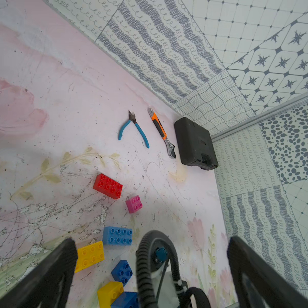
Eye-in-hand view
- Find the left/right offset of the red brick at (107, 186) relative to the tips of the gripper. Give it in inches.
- 3.9in left
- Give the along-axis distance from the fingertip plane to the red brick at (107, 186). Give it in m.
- ~0.250m
